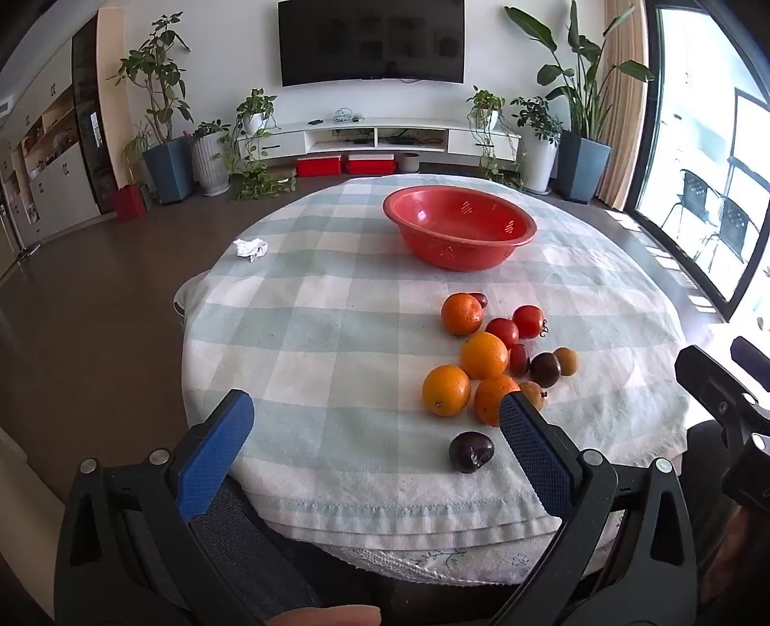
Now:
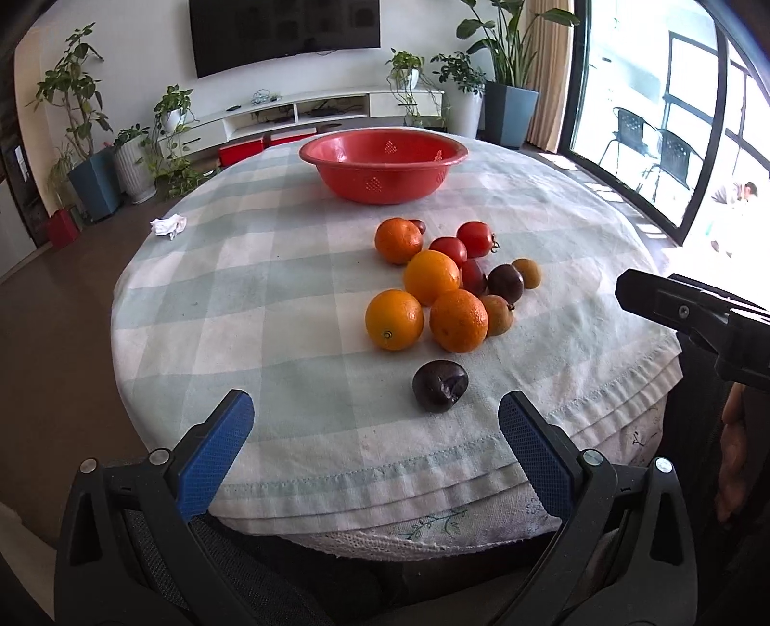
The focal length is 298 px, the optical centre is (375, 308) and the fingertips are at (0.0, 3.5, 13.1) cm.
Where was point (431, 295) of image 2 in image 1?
[481, 374]
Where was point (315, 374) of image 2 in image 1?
[372, 423]
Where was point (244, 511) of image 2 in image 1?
[293, 520]
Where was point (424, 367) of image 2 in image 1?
[461, 435]
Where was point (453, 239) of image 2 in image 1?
[508, 321]
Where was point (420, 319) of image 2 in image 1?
[467, 395]
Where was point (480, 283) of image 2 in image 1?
[523, 366]
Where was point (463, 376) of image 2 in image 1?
[490, 448]
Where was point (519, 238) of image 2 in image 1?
[569, 322]
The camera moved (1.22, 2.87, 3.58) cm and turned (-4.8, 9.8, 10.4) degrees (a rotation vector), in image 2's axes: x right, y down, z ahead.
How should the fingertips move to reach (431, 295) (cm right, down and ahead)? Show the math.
In image 1: (481, 374)
Lens distortion: too large to triangulate
Estimated depth: about 19.9 cm
Right of the camera = (x - centre x) * depth / focal length = (431 - 375) * 19.9 / 298 = 3.7 cm
Down from the camera = (y - centre y) * depth / focal length = (295 - 308) * 19.9 / 298 = -0.9 cm
From the fingertips = (right, down, depth) - fingertips = (3.7, -0.9, 19.9) - (0.0, 3.5, 13.1) = (3.7, -4.4, 6.8) cm
Is that point where the fingertips would close? no
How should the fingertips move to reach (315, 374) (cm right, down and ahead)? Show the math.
In image 1: (372, 423)
Lens distortion: too large to triangulate
Estimated depth: about 17.6 cm
Right of the camera: about -3.7 cm
Down from the camera: about 4.0 cm
From the fingertips = (right, down, depth) - fingertips = (-3.7, 4.0, 17.6) - (0.0, 3.5, 13.1) = (-3.7, 0.5, 4.5) cm
Is that point where the fingertips would close? no
